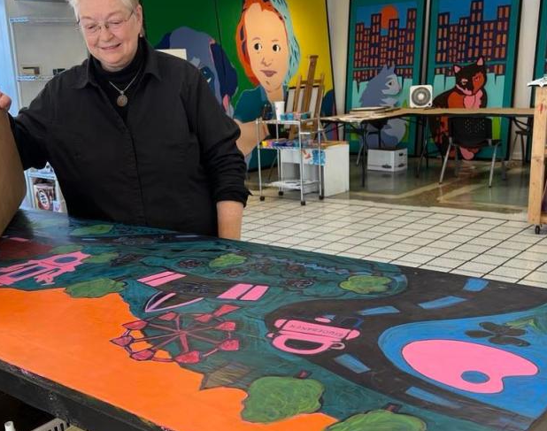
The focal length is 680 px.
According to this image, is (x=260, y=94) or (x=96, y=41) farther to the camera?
(x=260, y=94)

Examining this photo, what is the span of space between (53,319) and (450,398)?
2.43ft

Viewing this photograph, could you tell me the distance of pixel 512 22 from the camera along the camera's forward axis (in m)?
9.24

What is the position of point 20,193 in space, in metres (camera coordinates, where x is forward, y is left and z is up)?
(2.05, 0.77, 0.07)

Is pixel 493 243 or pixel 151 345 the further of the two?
pixel 493 243

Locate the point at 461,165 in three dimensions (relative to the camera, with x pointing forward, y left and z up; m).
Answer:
(9.61, -2.58, 0.67)

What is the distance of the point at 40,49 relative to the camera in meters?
6.78

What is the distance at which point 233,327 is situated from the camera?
3.83 feet

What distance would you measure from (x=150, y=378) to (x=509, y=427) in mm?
497

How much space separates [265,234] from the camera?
607 centimetres

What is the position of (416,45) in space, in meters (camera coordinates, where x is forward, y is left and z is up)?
(10.10, -2.04, 2.43)

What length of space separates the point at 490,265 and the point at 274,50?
235 inches

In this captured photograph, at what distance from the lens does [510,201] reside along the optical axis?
23.5ft

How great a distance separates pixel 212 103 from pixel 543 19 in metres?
7.98

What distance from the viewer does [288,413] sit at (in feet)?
2.84

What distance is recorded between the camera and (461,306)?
1219 millimetres

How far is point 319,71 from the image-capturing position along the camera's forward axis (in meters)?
10.7

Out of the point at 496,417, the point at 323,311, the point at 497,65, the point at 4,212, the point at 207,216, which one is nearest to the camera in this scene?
the point at 496,417

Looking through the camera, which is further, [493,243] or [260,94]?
[260,94]

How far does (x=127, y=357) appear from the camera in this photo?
1.07 m

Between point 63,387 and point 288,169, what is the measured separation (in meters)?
7.29

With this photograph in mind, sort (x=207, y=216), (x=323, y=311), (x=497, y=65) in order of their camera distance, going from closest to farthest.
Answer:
(x=323, y=311) < (x=207, y=216) < (x=497, y=65)

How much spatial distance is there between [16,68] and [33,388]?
19.9 ft
